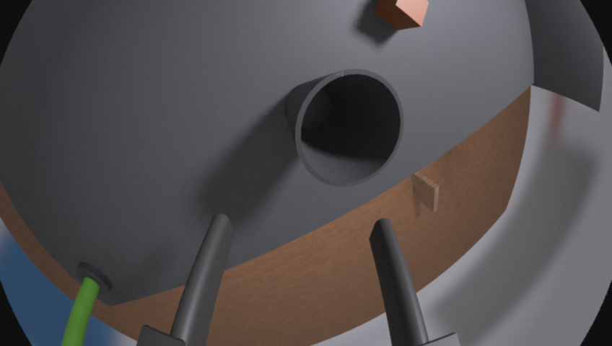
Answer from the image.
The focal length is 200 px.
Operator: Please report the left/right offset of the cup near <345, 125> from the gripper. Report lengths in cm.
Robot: right by 3.8
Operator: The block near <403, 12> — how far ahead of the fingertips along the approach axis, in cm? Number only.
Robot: 13.4
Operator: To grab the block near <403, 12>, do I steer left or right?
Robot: right
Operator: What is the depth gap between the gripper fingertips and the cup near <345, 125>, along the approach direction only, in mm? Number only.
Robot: 101
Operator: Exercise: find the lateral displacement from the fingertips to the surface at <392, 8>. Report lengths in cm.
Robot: right by 8.8
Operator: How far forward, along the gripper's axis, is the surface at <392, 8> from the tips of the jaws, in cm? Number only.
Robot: 13.8
